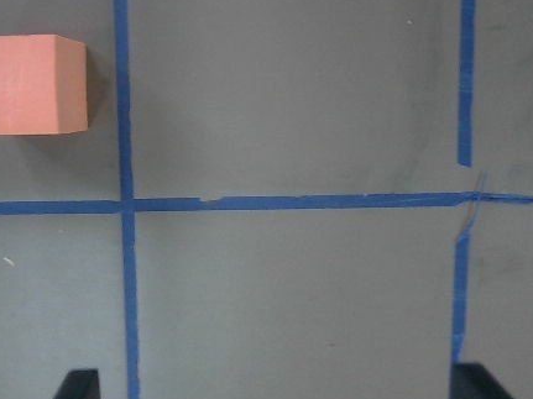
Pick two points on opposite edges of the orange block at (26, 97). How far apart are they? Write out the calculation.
True size ≈ 6.1 cm
Edge pixels: (25, 36), (27, 134)
Size in the image = √((27 − 25)² + (134 − 36)²) = 98 px
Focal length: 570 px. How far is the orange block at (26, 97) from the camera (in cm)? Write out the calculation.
Distance from the camera = focal length × true size ÷ size in the image = 570 × 6.1 ÷ 98 = 35.5 cm
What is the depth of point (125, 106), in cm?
41.9
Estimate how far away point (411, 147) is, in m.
0.41
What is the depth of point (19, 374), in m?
0.45
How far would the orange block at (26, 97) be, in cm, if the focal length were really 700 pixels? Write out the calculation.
Distance from the camera = focal length × true size ÷ size in the image = 700 × 6.1 ÷ 98 = 43.6 cm
